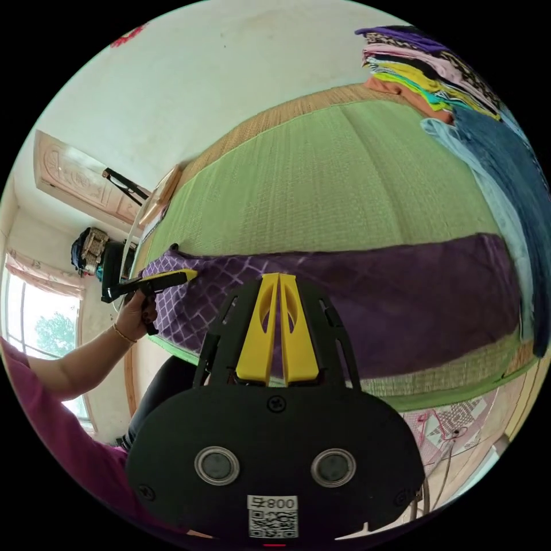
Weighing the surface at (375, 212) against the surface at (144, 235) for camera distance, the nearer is the surface at (375, 212).
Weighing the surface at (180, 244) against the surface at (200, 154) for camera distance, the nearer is the surface at (180, 244).
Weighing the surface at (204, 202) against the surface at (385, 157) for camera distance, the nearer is the surface at (385, 157).
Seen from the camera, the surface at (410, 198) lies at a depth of 33.1 cm.
